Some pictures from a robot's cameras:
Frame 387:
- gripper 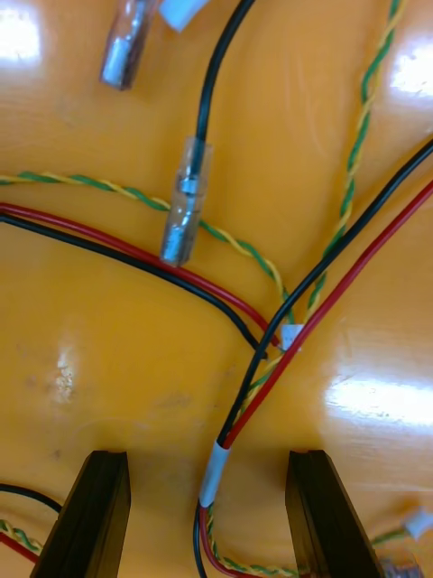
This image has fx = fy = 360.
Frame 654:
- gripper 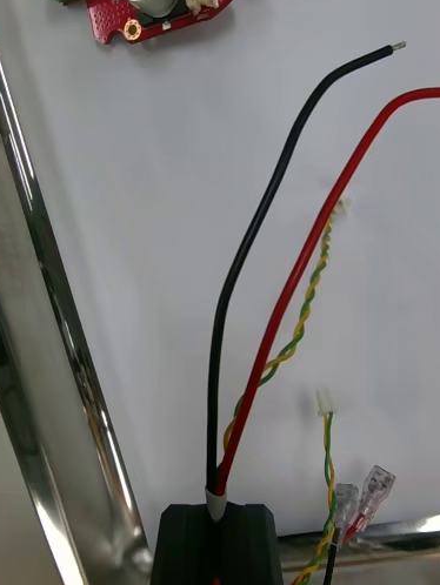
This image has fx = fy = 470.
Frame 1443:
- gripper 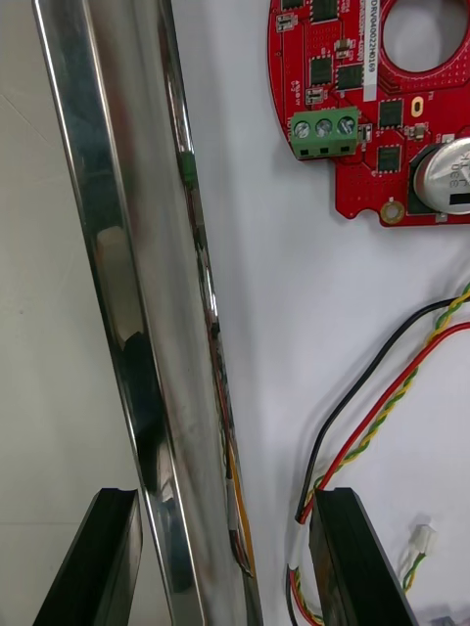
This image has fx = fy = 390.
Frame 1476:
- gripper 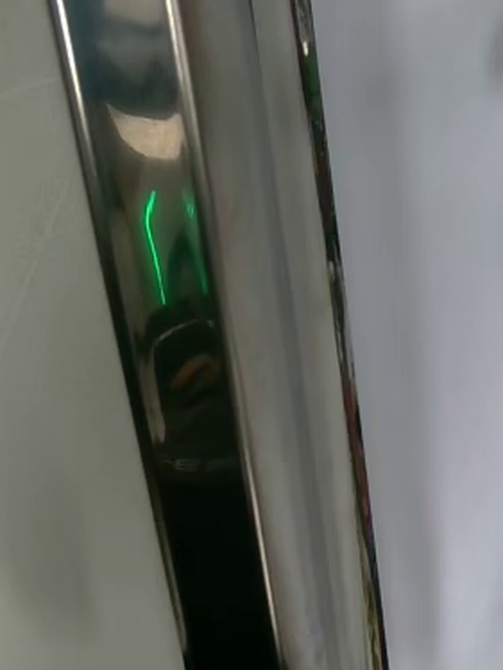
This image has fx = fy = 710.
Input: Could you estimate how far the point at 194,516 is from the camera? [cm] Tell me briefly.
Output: Around 7.5 cm.
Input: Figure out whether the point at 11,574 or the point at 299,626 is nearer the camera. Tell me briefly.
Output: Should be the point at 299,626.
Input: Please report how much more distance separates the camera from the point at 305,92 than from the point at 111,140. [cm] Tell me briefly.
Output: The point at 305,92 sits 2.1 cm further back.
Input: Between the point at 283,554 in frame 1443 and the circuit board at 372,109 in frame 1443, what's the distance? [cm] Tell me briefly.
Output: About 15.5 cm.
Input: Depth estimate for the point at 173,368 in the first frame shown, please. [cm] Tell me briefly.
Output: Depth: 8.8 cm.
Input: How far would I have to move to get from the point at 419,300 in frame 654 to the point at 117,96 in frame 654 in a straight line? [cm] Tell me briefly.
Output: My estimate is 13.0 cm.
